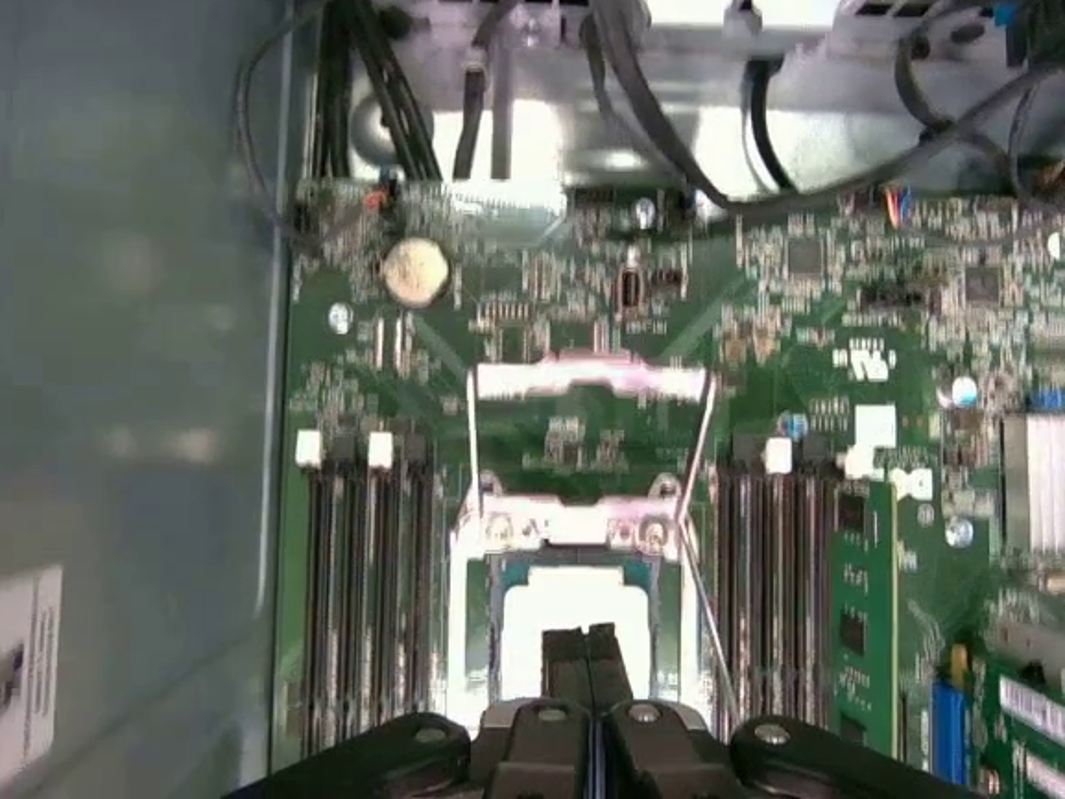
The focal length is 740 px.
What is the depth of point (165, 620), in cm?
15.8
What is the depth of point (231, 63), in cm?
18.6
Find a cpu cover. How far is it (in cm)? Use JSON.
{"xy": [573, 532], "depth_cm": 22.0}
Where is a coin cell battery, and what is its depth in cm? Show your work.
Location: (416, 272)
Endpoints: (391, 297), (440, 247)
Apparent size = sqrt((440 - 391)^2 + (297 - 247)^2) = 70 px
Real size: about 2.1 cm
Depth = focal length * real size / apparent size = 740 * 2.1 / 70 = 22.2 cm
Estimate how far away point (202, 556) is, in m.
0.176
